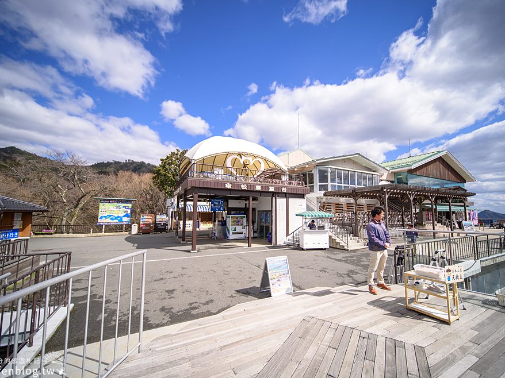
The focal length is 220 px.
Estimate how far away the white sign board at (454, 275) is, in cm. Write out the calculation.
Edge pixels: (444, 274), (464, 274)
Real size ≈ 30.1 cm
Size in the image = 464 - 444 = 20 px
Distance from the camera = focal length * real size / size in the image = 220 * 30.1 / 20 = 331.1 cm
